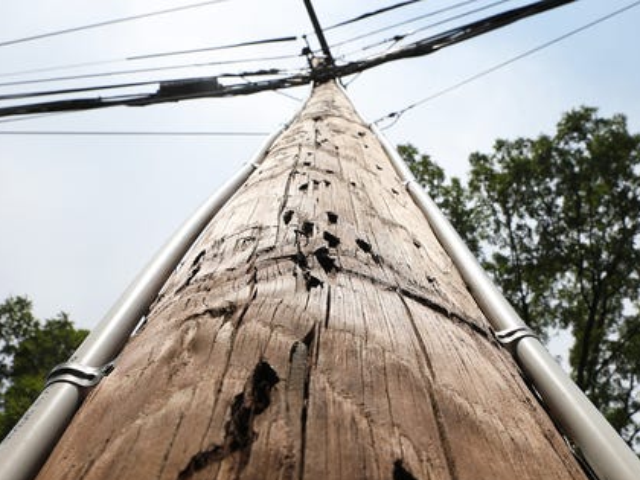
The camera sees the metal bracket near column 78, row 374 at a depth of fifty-one centimetres.
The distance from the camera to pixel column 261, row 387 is forty-one centimetres.
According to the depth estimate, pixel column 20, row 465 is forty-one centimetres from the camera.
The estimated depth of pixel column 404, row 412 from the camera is forty-two centimetres.
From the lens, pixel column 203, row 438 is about thirty-eight centimetres away.
